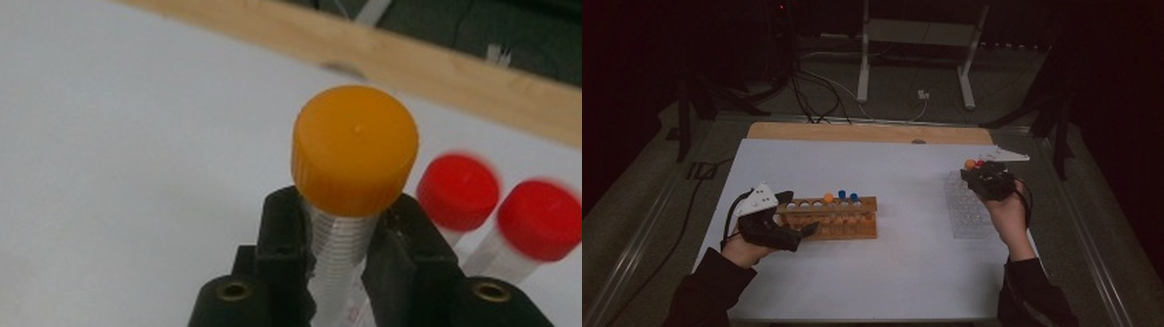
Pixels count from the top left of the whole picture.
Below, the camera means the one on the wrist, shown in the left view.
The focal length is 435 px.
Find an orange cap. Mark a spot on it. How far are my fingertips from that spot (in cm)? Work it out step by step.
Where the fingertips would meet: at (328, 226), depth ≈ 11.2 cm
Orange cap: at (355, 152), depth ≈ 5.5 cm
Forward = object depth - fingertip depth = 5.5 - 11.2 = -5.7 cm
Right of the fingertips ≈ -0.1 cm
Down from the fingertips ≈ -1.3 cm
Total distance = sqrt(forward^2 + right^2 + down^2) = sqrt((-5.7)^2 + (-0.1)^2 + (-1.3)^2) = 5.8 cm
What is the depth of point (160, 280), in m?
0.23
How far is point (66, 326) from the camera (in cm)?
21.3
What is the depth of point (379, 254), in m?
0.09
